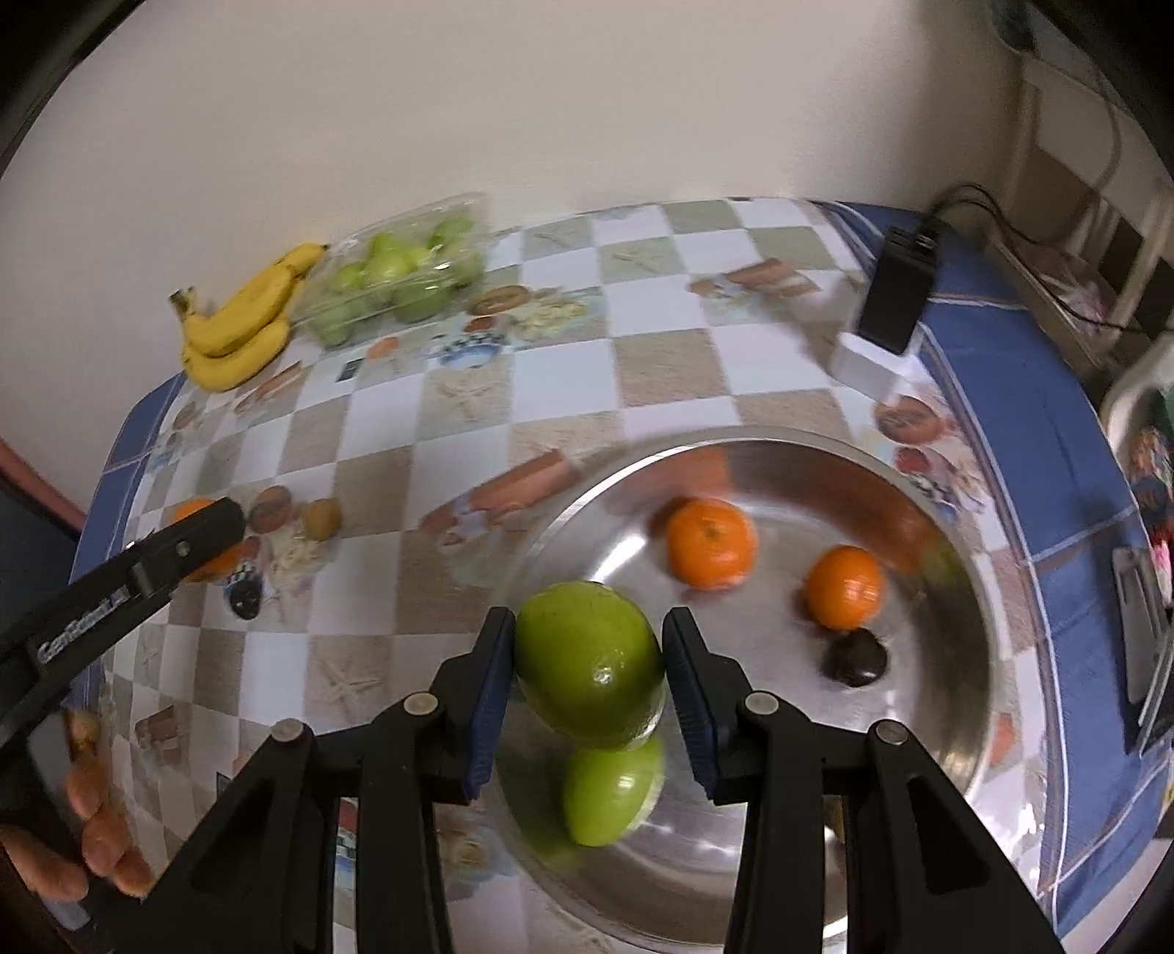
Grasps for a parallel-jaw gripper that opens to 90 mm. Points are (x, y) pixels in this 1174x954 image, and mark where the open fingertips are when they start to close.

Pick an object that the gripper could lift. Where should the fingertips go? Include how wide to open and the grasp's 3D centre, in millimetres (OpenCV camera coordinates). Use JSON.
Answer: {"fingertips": [[246, 629], [257, 575]], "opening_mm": 39, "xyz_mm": [-230, 67, 242]}

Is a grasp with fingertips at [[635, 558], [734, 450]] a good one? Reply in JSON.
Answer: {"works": false, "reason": "slips"}

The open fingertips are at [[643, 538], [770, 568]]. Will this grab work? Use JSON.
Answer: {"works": true}

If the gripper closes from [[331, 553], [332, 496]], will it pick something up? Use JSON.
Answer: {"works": true}

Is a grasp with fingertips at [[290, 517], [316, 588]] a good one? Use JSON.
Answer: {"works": false, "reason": "misses"}

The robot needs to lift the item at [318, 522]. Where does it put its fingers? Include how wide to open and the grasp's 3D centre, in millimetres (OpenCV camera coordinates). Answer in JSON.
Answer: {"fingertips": [[309, 556], [347, 492]], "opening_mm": 49, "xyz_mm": [-166, 13, 257]}

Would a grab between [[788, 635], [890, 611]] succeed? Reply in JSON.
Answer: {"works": true}

